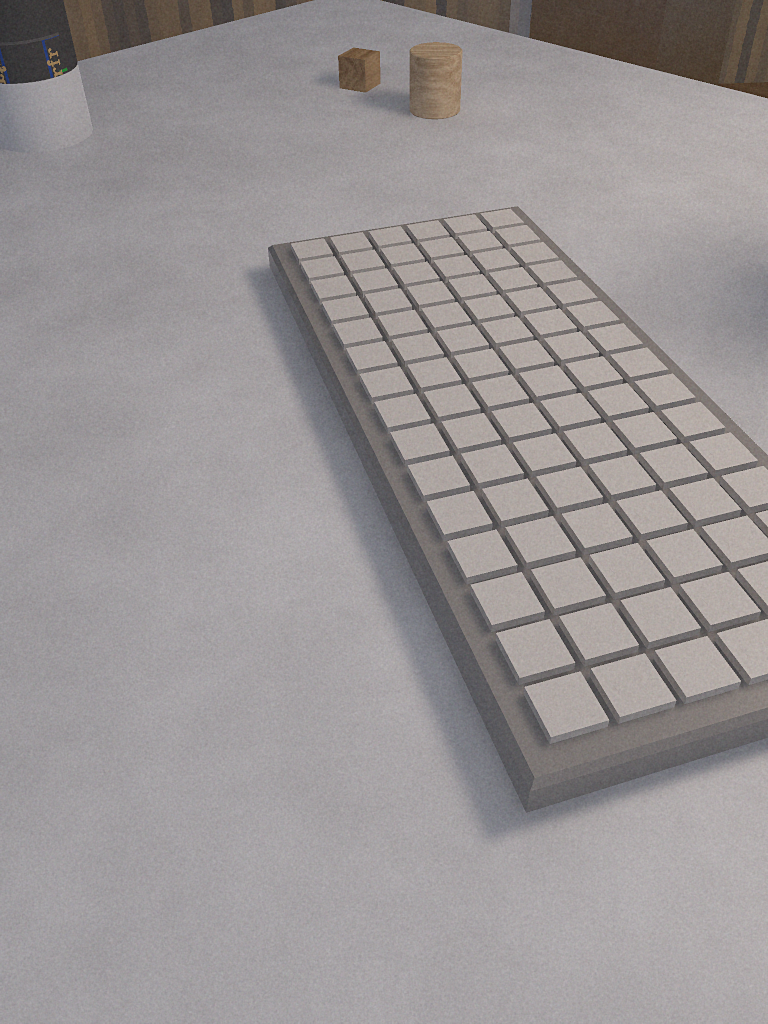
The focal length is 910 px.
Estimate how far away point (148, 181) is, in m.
0.521
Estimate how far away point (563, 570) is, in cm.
26.5
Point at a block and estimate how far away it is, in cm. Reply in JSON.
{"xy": [359, 69], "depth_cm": 61.7}
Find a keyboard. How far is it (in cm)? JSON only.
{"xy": [548, 494], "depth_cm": 29.0}
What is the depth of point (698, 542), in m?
0.273
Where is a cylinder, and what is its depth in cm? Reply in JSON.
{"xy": [435, 80], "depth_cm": 56.8}
